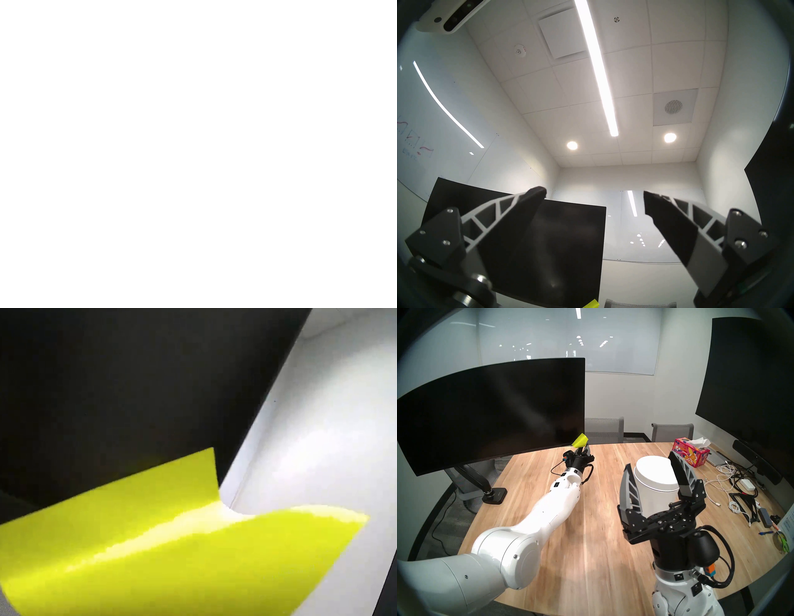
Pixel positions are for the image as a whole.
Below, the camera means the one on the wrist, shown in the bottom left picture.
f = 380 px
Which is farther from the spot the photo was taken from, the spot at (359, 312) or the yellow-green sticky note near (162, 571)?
The spot at (359, 312)
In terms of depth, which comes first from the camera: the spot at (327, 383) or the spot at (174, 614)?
The spot at (174, 614)
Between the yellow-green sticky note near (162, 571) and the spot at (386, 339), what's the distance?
Approx. 2520 mm
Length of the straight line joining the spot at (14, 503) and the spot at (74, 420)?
Approx. 26 mm
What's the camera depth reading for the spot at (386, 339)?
Approx. 2222 mm
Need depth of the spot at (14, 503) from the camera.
Approx. 90 mm
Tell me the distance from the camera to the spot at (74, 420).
Approx. 96 mm
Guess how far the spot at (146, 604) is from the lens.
Approx. 93 mm
